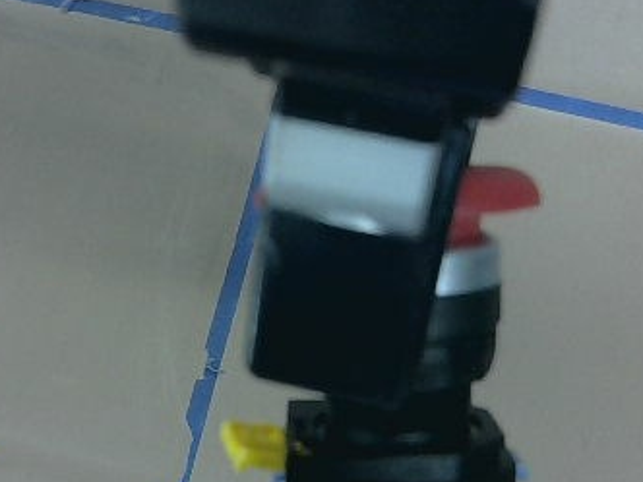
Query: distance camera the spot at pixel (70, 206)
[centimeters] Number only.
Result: 50.9
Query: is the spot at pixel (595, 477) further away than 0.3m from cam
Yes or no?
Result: Yes.
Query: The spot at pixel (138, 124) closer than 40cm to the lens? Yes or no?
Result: No.
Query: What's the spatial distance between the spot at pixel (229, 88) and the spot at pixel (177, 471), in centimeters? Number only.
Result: 21.5
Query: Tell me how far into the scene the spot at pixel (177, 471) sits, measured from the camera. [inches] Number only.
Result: 18.5
